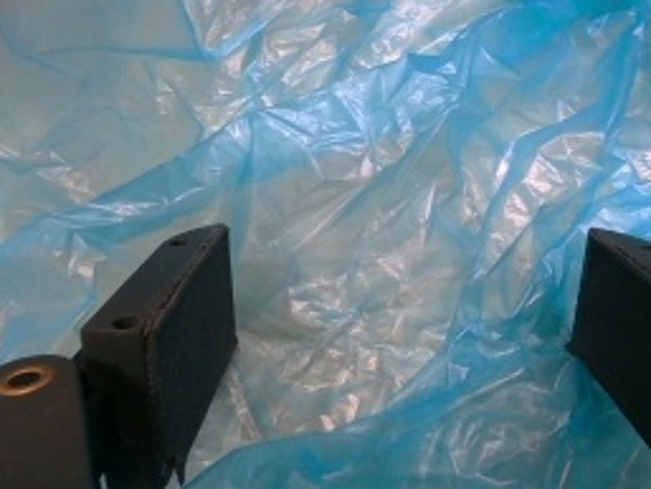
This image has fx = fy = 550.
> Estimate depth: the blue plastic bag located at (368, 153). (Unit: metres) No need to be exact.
0.13 m
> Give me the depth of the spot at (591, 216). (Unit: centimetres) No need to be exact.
12 cm
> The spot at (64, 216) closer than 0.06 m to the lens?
no
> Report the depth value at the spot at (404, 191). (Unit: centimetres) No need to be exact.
12 cm
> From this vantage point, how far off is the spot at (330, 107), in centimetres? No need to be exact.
13 cm
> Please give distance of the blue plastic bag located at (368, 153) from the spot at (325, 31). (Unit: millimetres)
43 mm
